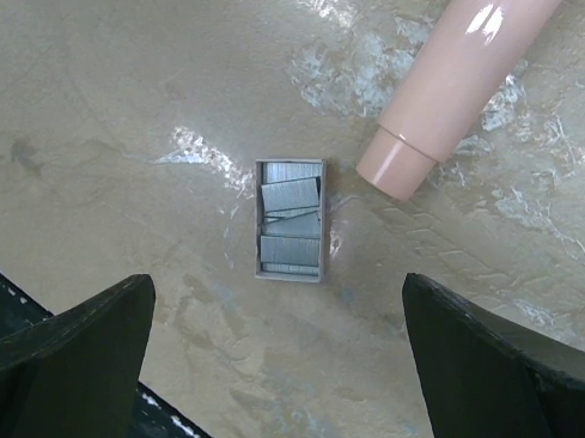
the small open grey tray width ... 0.031 m
the small open grey tray actual length ... 0.053 m
less depth (the small open grey tray vs the glossy pink plastic tube) ... the glossy pink plastic tube
